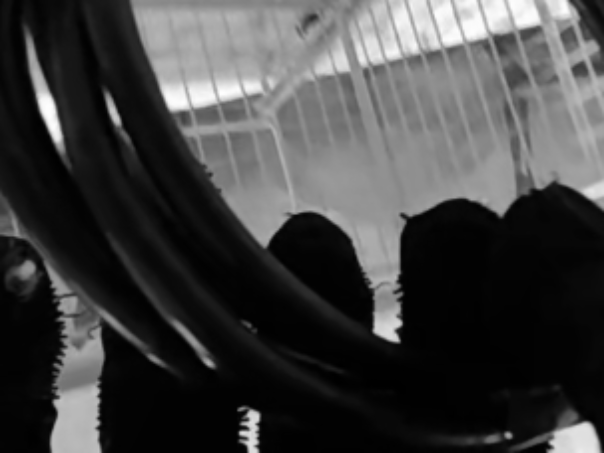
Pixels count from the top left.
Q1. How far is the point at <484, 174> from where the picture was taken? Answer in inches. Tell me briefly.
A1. The camera is 29.2 inches from the point at <484, 174>.

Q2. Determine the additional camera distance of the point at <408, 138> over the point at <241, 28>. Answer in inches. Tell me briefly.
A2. My estimate is 13.5 inches.

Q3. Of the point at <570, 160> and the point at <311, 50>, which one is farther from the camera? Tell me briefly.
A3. The point at <570, 160> sits farther back.

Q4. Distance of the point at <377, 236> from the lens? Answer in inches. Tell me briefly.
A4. The camera is 28.7 inches from the point at <377, 236>.

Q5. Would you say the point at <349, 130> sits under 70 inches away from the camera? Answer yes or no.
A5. Yes.

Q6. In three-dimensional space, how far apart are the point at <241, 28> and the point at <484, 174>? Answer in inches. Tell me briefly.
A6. They're about 15.6 inches apart.

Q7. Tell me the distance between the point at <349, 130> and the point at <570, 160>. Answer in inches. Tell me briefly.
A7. It's about 9.3 inches.

